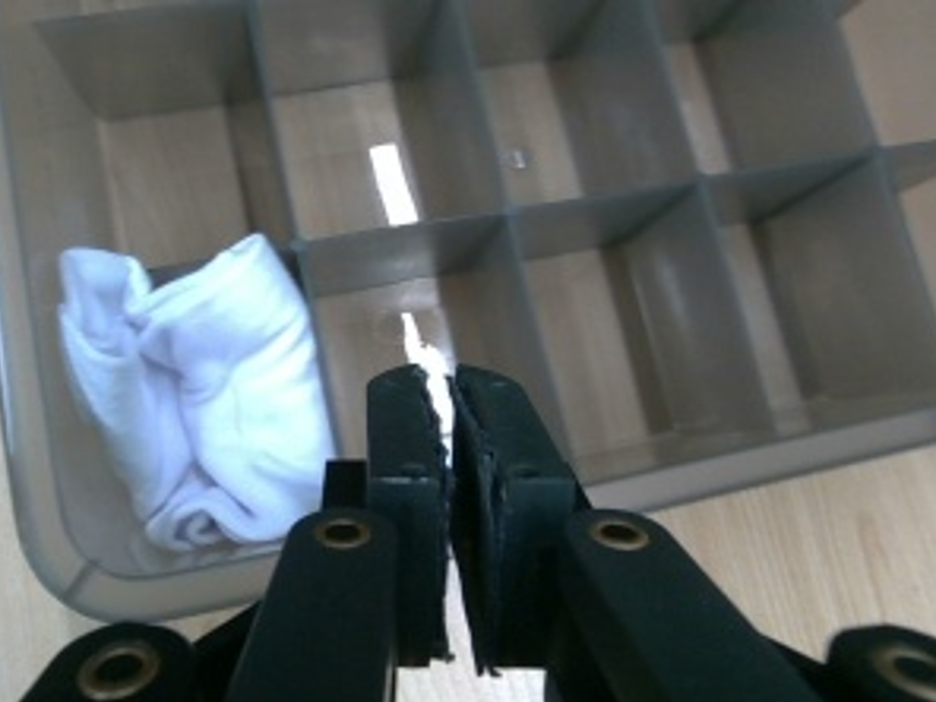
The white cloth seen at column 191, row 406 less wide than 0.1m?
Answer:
Yes.
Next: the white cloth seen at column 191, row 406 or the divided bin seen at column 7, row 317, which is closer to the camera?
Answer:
Looking at the white cloth seen at column 191, row 406 and the divided bin seen at column 7, row 317, the camera sits closer to the divided bin.
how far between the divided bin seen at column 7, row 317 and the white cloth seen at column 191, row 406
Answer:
From the divided bin seen at column 7, row 317 to the white cloth seen at column 191, row 406 it is 5.1cm.
